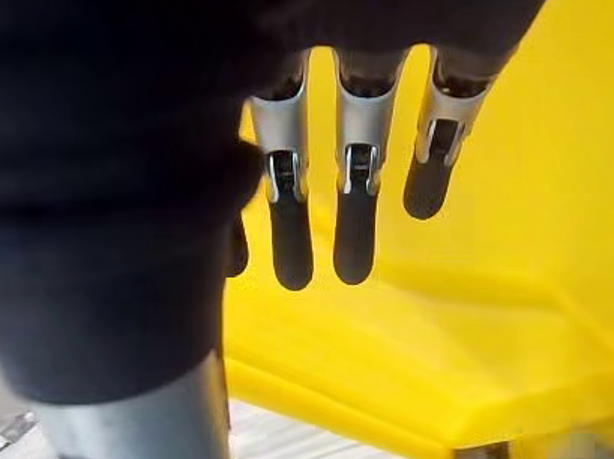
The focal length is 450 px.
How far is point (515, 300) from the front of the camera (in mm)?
204

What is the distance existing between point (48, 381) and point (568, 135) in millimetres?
191

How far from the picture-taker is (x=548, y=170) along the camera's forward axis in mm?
181

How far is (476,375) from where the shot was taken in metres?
0.228

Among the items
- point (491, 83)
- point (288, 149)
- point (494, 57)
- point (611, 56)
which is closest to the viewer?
point (494, 57)

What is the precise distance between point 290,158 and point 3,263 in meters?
0.092

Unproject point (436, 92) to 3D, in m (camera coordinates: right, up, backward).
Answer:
(0.031, 0.033, -0.115)

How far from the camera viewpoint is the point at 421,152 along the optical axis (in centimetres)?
13.8

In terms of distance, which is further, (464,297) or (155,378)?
(464,297)

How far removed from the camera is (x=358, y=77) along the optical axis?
4.17 inches

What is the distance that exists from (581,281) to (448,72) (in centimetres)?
13.8

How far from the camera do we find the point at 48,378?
5.4 centimetres

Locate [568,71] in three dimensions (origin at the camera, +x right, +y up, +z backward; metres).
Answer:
(0.095, 0.057, -0.171)

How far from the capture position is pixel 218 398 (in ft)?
0.219

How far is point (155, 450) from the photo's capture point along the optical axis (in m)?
0.061

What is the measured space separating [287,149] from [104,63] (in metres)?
0.085

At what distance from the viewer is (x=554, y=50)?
16.9 cm

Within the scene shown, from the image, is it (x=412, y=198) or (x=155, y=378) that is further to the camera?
(x=412, y=198)

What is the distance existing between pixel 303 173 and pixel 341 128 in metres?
0.022

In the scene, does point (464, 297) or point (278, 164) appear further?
point (464, 297)

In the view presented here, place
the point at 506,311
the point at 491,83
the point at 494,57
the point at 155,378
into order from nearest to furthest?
1. the point at 155,378
2. the point at 494,57
3. the point at 491,83
4. the point at 506,311

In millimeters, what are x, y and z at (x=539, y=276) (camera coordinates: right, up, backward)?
(102, -21, -197)
